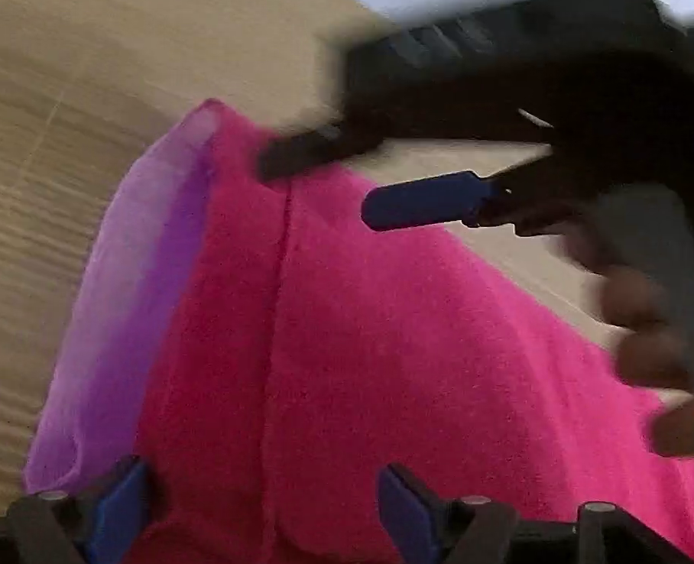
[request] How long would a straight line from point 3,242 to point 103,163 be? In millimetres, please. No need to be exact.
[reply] around 66 mm
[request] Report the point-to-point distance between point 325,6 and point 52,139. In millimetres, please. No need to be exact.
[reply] around 426 mm
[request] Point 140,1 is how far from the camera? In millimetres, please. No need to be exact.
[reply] around 338 mm
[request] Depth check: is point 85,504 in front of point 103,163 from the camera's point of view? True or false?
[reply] true
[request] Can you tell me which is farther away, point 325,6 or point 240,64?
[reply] point 325,6
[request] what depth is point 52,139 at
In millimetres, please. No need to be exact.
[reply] around 221 mm
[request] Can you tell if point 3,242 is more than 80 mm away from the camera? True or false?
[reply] true
